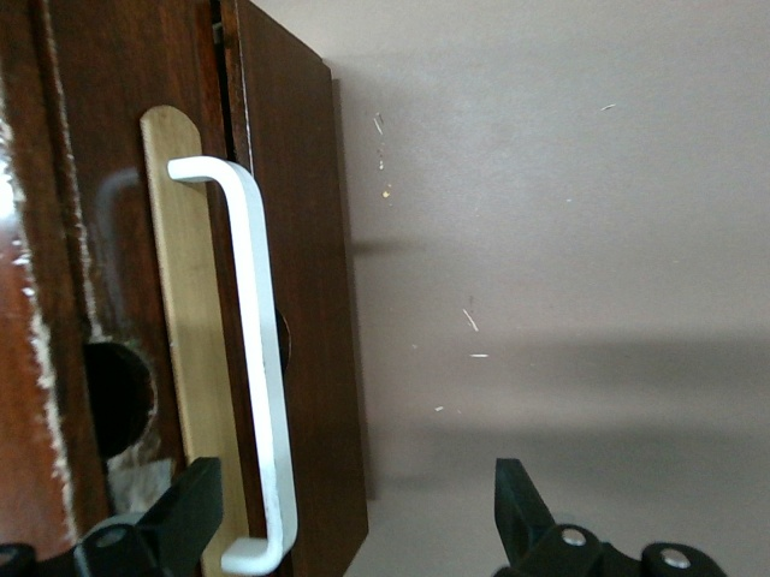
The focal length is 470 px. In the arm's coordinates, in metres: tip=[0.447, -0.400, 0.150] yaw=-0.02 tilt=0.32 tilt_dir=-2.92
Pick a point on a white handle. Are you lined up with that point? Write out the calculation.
White handle: at (259, 361)
Going straight down, the gripper lands at: (445, 348)
Gap right in the picture ≈ -0.038 m
Gap up in the picture ≈ 0.037 m, ignoring height (the point only appears below the landing spot because of the viewpoint)
Picture right, in the arm's axes = (cos(yaw), sin(yaw)) = (cos(-0.02), sin(-0.02)) = (1.000, -0.020)
Picture up, in the arm's axes = (-sin(yaw), cos(yaw)) = (0.020, 1.000)
Move = gap right × picture right + gap up × picture up = -0.038 × (1.000, -0.020) + 0.037 × (0.020, 1.000) = (-0.037, 0.038) m
New position = tip + move = (0.447, -0.400) + (-0.037, 0.038) = (0.410, -0.362) m
Length of the move = √((-0.037)² + 0.038²) = 0.053 m
Lined up (within 0.02 m)? 0.053 ≥ 0.02, so no
